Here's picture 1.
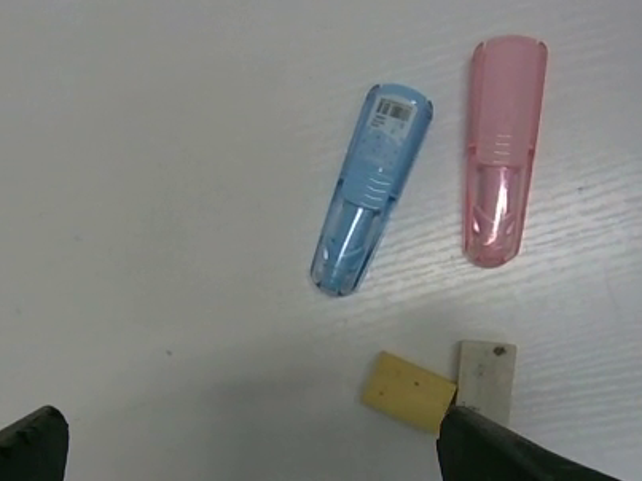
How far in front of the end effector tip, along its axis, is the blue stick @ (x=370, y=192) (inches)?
4.5
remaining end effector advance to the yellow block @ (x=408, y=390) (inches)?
2.3
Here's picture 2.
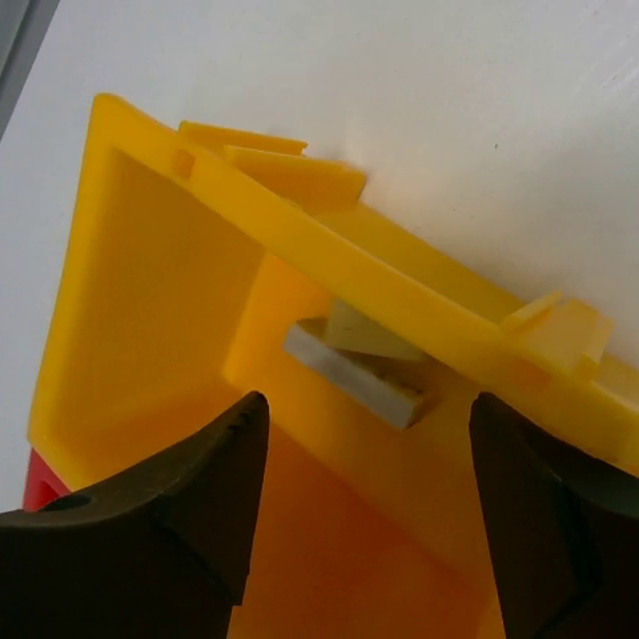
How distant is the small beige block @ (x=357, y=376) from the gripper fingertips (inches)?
1.3
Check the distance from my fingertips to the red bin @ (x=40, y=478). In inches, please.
4.7
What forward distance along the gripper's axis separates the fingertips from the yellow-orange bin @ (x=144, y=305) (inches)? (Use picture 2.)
1.4
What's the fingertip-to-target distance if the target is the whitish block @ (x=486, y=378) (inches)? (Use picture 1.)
4.7
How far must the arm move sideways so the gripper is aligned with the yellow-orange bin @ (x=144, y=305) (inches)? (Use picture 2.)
left by 2.9
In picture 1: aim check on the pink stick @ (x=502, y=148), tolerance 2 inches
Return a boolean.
False
